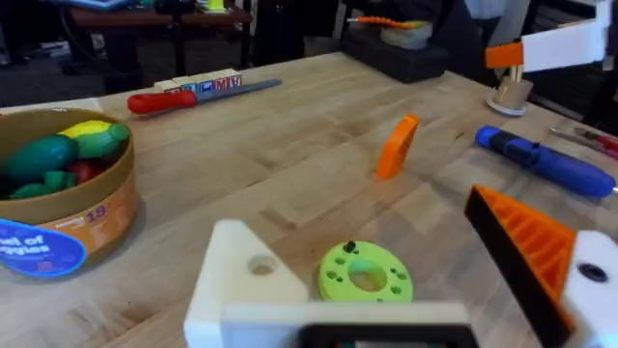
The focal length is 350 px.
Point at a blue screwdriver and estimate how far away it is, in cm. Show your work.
Location: (546, 163)
Edges: (538, 175), (550, 147)
Apparent size = √((550 - 538)² + (175 - 147)²) = 30 px
Physical size ≈ 4.8 cm
Depth = focal length · physical size / apparent size = 350 · 4.8 / 30 = 56.0 cm
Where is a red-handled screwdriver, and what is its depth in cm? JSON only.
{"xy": [204, 97], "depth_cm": 60.1}
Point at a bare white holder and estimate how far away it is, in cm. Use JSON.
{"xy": [241, 280], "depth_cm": 10.3}
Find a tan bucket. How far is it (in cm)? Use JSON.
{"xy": [87, 217], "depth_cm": 27.7}
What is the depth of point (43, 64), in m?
2.58
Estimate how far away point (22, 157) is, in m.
0.29
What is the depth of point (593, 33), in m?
0.30
